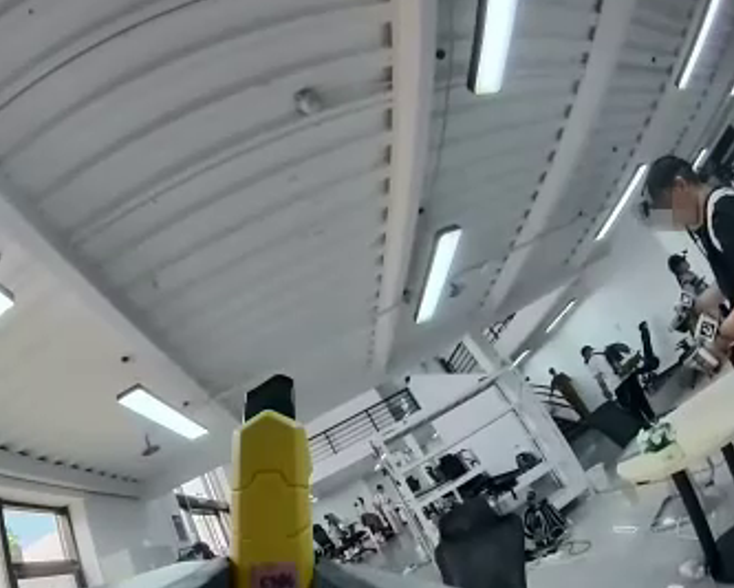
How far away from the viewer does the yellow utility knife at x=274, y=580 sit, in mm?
77 millimetres
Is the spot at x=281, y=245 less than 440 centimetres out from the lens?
yes
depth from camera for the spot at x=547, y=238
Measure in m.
4.522 metres
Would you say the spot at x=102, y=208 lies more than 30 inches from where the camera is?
yes
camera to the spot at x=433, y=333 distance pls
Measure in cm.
506.6 centimetres
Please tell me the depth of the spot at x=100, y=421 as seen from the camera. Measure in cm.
228.9 centimetres
